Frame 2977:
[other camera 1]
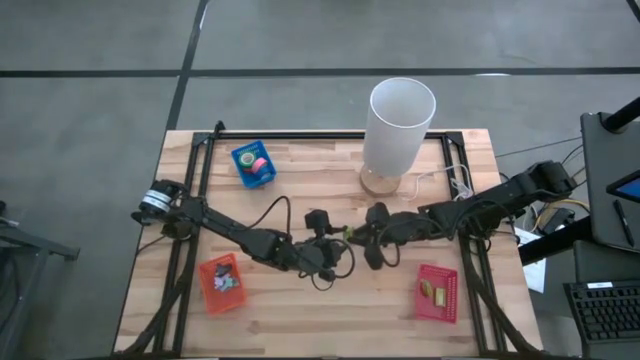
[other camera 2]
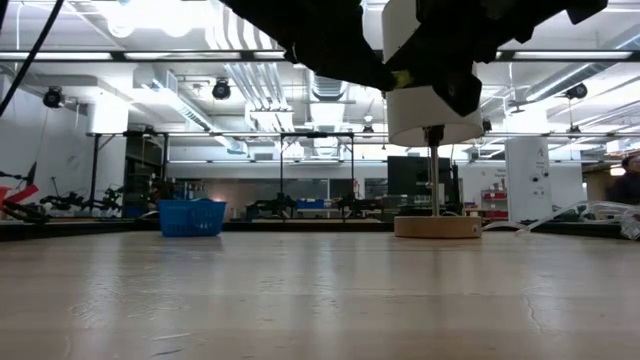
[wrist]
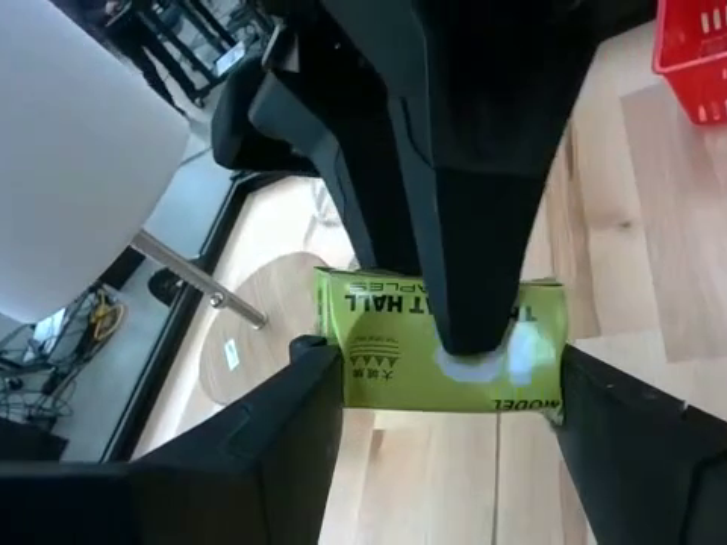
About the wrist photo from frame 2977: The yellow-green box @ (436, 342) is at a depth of 0.10 m.
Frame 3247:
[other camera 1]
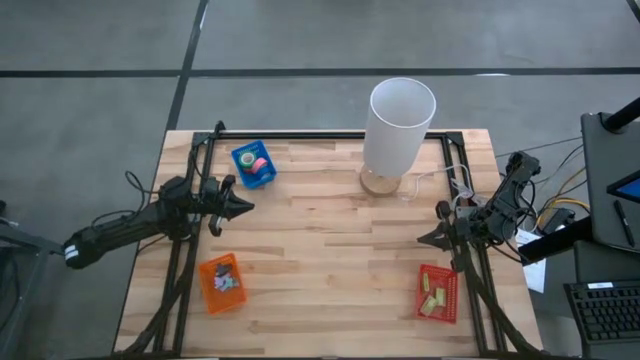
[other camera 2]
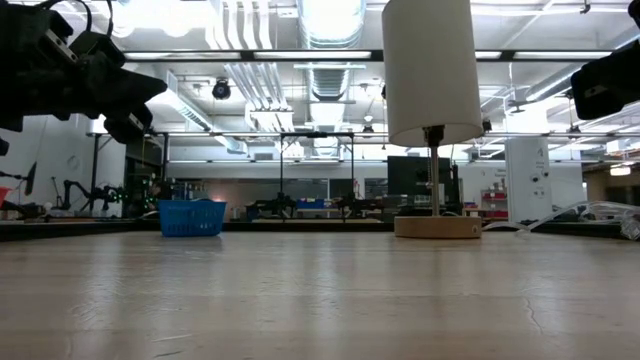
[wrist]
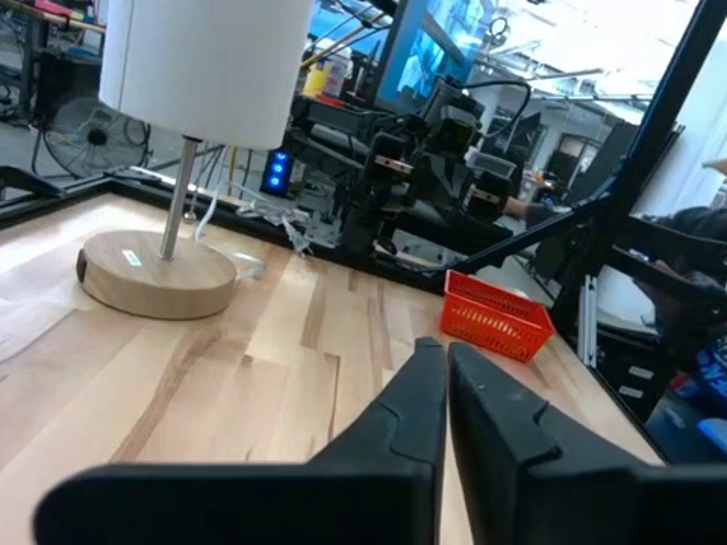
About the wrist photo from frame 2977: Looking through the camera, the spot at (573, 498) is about 0.23 m away.
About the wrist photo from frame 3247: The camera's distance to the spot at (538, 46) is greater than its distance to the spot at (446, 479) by 4.01 m.
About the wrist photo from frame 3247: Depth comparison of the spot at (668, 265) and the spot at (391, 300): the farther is the spot at (668, 265).
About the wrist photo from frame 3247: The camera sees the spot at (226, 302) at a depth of 0.51 m.
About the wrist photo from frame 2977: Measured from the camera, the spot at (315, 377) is 0.09 m away.
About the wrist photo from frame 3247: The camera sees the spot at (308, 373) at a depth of 0.45 m.
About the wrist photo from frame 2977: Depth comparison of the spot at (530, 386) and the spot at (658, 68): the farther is the spot at (658, 68).
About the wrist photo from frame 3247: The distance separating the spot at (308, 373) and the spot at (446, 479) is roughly 0.15 m.
